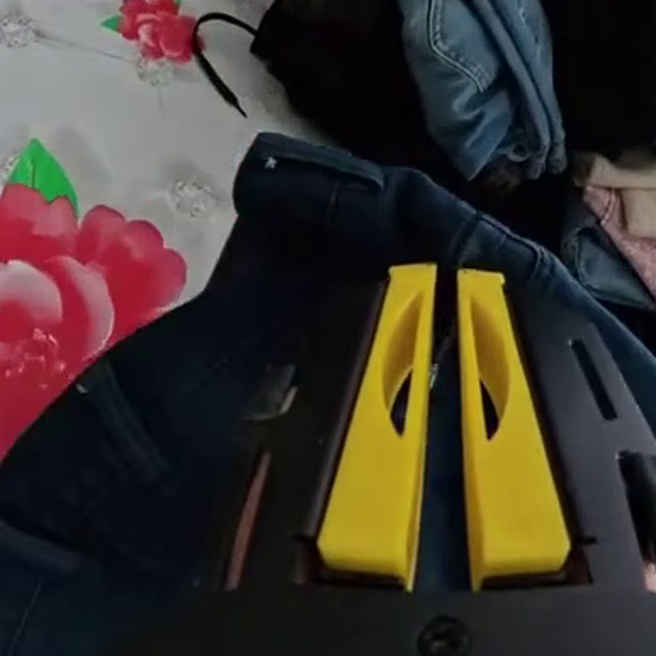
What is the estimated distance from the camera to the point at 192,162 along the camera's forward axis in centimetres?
35.6

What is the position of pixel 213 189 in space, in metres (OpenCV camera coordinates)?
(-0.092, -0.104, 0.361)

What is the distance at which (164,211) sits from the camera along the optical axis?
1.097ft

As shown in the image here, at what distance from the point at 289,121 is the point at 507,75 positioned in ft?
0.670

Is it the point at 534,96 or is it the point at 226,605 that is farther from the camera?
the point at 534,96

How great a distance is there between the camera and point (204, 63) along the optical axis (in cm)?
37.9

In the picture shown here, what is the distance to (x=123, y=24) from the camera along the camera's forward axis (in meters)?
0.342

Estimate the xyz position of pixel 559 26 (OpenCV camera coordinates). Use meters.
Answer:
(0.199, -0.274, 0.338)

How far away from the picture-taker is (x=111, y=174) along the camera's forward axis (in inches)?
12.47

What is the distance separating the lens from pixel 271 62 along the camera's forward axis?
0.418 metres

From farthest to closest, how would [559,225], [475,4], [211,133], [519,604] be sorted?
[559,225]
[211,133]
[475,4]
[519,604]

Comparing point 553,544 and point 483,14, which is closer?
point 553,544

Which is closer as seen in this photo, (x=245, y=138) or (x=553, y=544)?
(x=553, y=544)

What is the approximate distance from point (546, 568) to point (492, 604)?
0.046ft

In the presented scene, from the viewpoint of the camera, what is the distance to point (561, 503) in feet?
0.218

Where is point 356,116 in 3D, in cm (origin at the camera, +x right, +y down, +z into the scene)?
(1.9, -18.7, 39.8)

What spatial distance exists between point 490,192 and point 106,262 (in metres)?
0.405

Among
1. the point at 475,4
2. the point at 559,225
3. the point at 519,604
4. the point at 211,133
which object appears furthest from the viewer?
the point at 559,225

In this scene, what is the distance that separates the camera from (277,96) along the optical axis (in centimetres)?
42.0

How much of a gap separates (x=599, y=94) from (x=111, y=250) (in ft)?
1.451

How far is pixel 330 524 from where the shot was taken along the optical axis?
2.78 inches

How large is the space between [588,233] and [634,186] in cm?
8.6

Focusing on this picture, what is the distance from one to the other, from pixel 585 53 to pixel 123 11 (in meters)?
0.422
